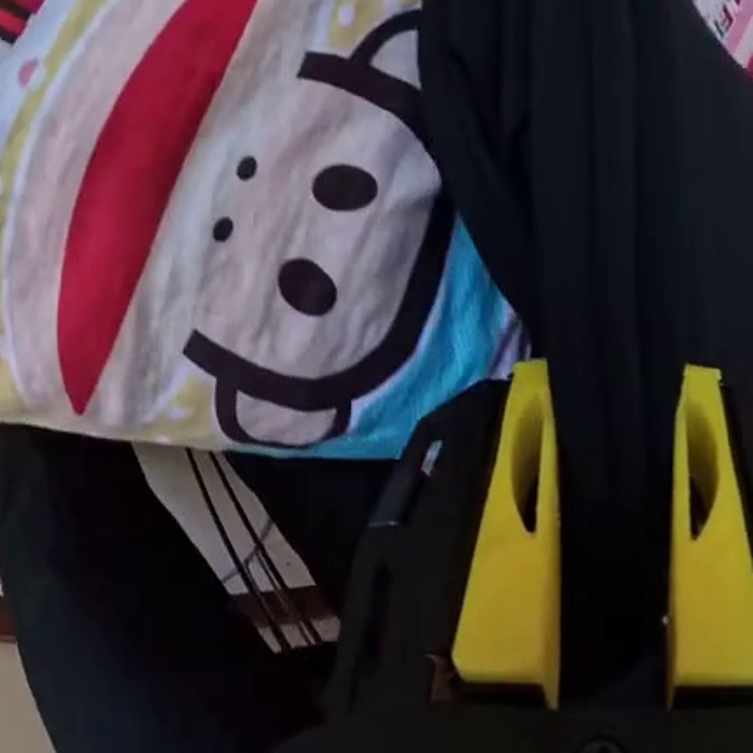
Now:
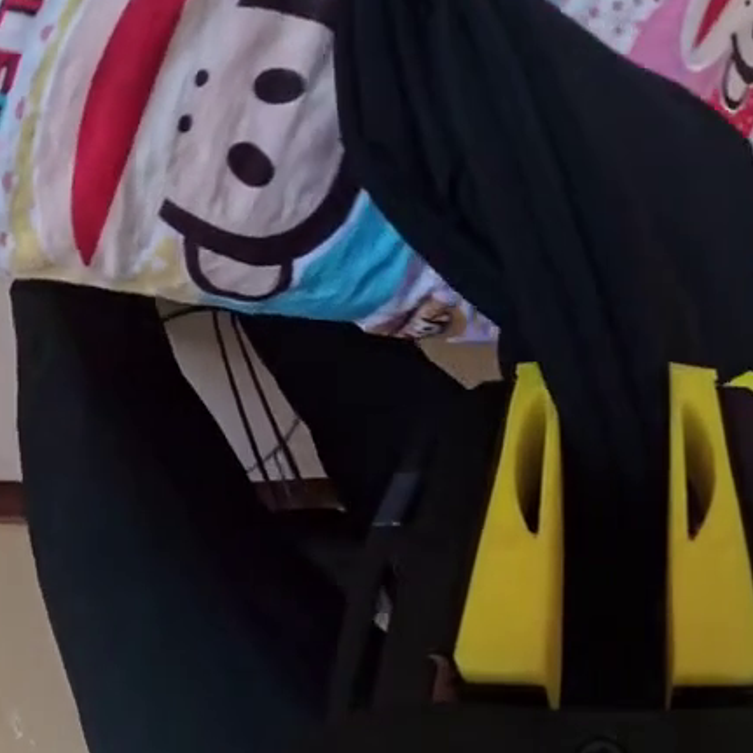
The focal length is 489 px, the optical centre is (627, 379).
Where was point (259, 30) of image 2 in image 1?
[323, 112]
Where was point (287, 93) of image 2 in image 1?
[355, 197]
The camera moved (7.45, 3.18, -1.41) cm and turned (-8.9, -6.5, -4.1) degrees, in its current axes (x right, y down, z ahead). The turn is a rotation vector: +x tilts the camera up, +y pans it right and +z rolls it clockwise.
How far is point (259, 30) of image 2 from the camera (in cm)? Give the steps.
In image 1: (323, 112)
Lens distortion: too large to triangulate
Depth by eye ≈ 13.6 cm
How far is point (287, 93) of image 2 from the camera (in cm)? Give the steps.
In image 1: (355, 197)
Lens distortion: too large to triangulate
Depth by eye ≈ 15.9 cm
